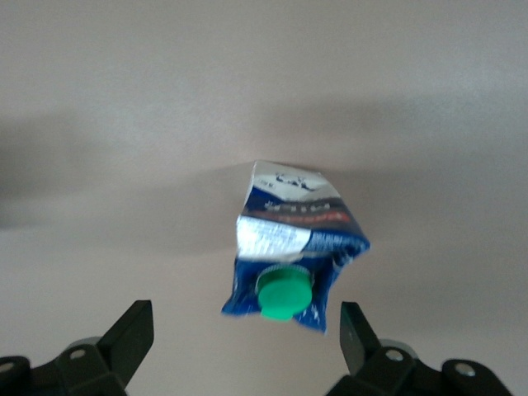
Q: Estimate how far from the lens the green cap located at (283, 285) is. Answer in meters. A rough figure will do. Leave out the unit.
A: 0.16
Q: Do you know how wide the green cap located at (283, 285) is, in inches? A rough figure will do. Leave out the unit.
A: 1
